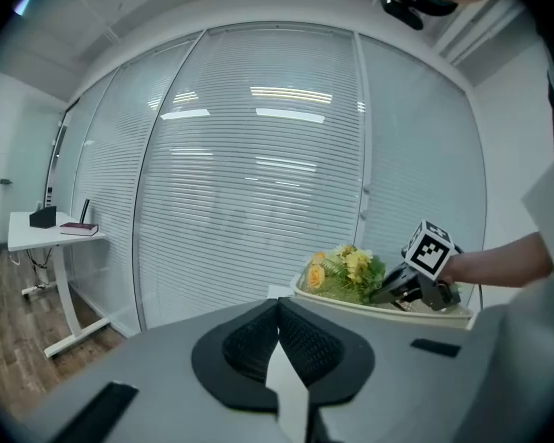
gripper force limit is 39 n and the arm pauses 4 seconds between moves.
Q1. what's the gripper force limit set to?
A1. 39 n

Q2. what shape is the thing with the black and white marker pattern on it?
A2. a cube

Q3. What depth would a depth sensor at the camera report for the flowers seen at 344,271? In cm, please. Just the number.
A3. 28.1

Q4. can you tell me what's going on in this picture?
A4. a gripper's view of a room with glass walls and blinds, where someone's arm is holding a dark device with a marker cube by a container of flowers and greenery, with a white desk off to the left.

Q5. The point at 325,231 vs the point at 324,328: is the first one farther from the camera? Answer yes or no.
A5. Yes.

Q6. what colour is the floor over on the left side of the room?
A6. the floor is brown.

